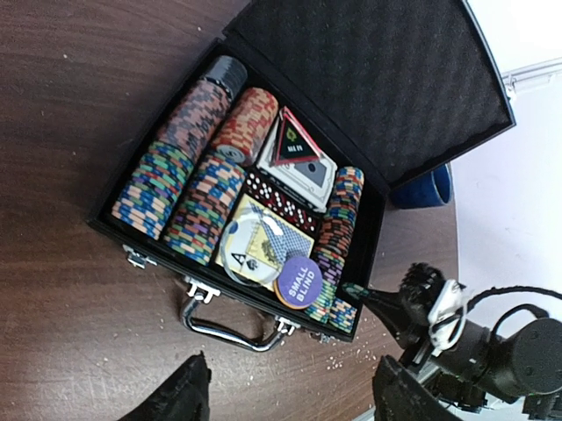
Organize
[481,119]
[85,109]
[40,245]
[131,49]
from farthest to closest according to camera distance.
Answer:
[481,119] → [131,49] → [85,109] → [40,245]

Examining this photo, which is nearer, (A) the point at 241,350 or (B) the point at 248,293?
(B) the point at 248,293

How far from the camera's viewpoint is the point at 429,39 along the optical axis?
0.769 ft

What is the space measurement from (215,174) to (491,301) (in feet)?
2.506

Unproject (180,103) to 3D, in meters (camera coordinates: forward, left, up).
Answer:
(0.212, 0.086, 0.093)

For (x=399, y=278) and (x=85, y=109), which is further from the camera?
(x=399, y=278)

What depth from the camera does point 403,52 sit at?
25.1 centimetres

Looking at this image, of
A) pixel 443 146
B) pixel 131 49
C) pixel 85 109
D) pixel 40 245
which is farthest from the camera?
pixel 443 146

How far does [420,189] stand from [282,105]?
0.252 meters

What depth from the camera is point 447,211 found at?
2.126 ft

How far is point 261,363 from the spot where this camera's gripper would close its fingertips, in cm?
20.7

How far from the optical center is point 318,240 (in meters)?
0.307

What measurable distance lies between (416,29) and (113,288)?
0.354 metres

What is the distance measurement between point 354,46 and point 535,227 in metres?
0.670

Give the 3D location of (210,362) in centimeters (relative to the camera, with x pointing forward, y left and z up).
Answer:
(24.0, 7.1, -13.0)

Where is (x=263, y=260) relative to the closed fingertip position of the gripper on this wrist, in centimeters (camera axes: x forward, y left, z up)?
(16.0, 2.2, 1.7)

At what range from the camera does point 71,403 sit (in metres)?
0.156

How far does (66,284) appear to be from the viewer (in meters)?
0.172

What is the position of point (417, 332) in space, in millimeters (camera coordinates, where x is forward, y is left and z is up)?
(243, -120, -106)

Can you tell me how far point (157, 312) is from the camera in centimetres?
21.7

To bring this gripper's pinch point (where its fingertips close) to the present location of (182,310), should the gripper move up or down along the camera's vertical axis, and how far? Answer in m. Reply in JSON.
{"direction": "down", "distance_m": 0.020}

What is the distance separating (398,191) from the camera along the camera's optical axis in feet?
1.458

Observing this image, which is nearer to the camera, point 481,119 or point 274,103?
point 274,103

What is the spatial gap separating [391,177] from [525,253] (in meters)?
0.520

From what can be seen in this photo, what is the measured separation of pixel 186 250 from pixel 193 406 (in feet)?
0.435

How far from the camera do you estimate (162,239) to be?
20.0 centimetres

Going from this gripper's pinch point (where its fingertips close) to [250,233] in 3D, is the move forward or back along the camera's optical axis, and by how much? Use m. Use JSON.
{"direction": "forward", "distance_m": 0.153}
